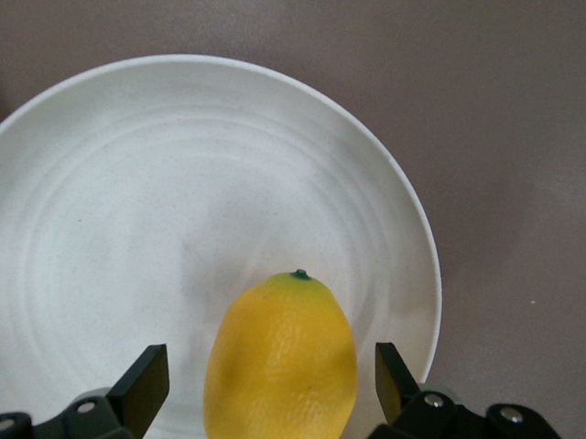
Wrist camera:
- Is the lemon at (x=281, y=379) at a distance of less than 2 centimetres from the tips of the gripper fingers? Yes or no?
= No.
